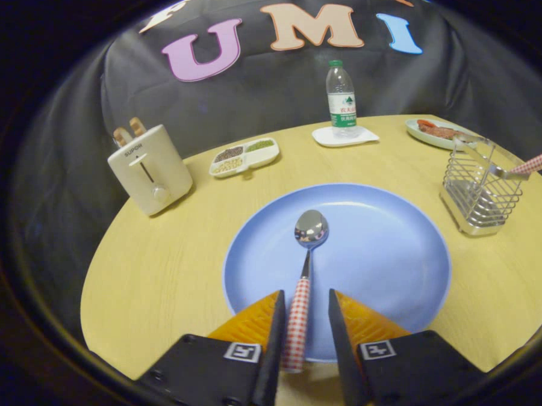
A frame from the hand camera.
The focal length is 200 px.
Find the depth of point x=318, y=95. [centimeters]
59.5 centimeters.
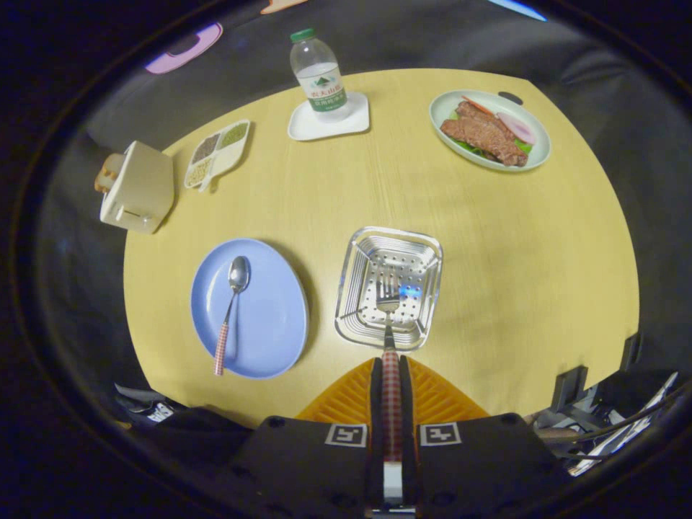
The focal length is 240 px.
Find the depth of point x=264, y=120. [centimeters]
38.2 centimeters.
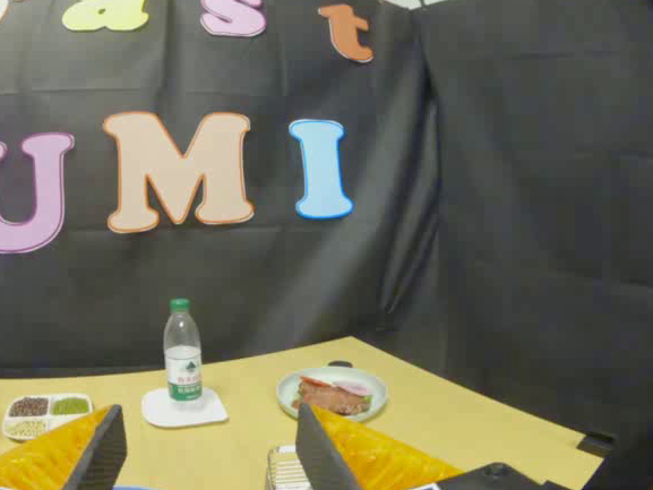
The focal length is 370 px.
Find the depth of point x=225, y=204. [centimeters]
85.4 centimeters.
